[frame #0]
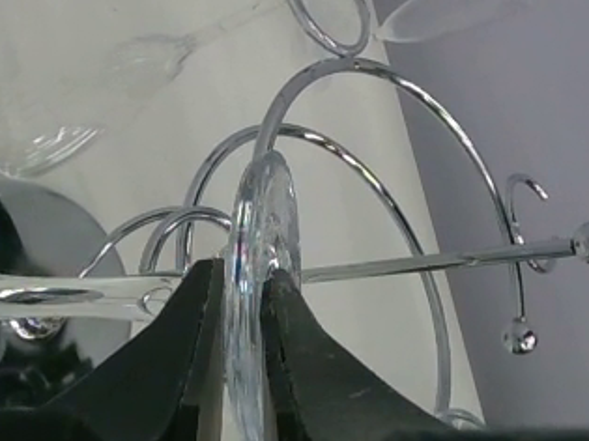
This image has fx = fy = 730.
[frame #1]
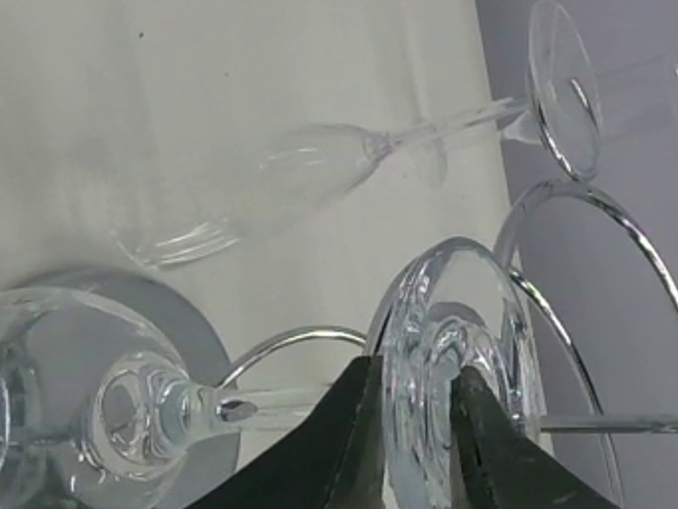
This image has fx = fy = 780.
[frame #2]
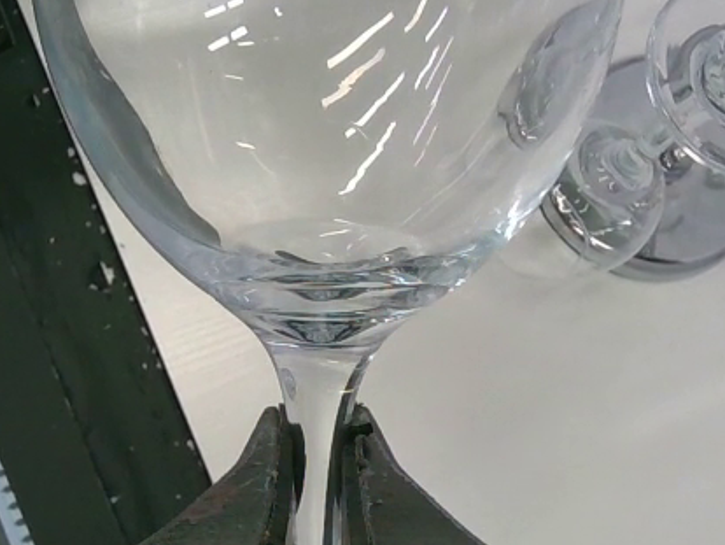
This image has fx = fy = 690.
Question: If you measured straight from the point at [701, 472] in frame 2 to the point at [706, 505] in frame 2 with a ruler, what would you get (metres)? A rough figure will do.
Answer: 0.02 m.

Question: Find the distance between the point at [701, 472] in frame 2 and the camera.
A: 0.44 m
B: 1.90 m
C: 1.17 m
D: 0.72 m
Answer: A

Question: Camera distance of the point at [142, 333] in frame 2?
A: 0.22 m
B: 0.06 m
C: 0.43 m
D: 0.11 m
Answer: C

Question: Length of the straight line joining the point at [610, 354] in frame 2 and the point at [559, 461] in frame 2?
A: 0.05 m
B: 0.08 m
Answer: B

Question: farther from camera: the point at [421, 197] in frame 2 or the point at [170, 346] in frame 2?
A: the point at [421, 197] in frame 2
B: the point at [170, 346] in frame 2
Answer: B

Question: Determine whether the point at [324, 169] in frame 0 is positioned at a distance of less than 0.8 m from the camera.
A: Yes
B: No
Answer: A

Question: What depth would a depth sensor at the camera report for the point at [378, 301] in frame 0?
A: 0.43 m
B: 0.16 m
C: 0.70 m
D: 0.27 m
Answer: C

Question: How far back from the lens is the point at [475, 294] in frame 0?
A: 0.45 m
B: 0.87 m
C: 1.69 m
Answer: B

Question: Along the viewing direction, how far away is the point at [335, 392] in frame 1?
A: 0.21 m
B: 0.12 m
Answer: B

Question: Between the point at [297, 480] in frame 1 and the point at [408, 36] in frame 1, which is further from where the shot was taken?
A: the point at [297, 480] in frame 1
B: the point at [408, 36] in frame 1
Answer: B

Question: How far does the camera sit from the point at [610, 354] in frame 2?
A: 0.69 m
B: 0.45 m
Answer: B

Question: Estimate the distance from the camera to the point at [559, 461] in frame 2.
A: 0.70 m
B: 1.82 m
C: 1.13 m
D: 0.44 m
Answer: D

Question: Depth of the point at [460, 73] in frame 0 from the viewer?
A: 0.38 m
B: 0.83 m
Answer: B

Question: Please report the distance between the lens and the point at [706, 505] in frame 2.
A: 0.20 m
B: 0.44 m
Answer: B

